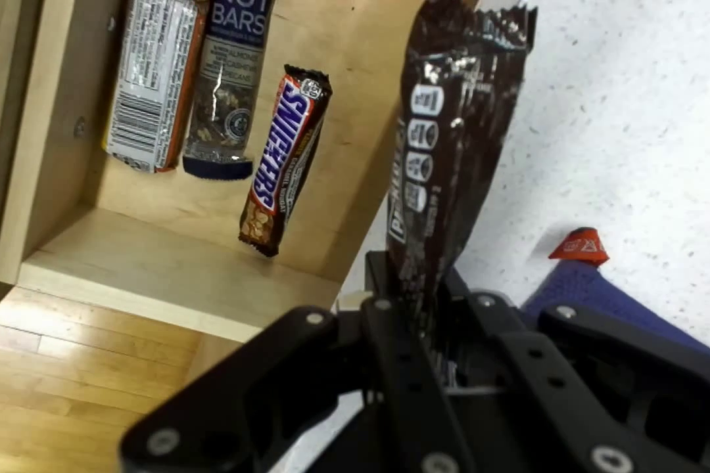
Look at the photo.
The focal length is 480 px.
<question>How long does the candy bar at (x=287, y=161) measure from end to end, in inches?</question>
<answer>It measures roughly 4.8 in.</answer>
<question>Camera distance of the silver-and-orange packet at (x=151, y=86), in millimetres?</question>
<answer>The silver-and-orange packet at (x=151, y=86) sits about 276 mm away.</answer>
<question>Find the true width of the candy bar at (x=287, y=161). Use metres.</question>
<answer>0.032 m</answer>
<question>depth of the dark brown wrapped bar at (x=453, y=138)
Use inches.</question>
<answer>Roughly 4.4 in from the viewpoint.</answer>
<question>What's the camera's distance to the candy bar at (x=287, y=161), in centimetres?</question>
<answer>The camera is 29.4 cm from the candy bar at (x=287, y=161).</answer>
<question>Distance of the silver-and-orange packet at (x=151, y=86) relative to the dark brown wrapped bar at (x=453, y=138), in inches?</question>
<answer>Close to 8.5 in.</answer>
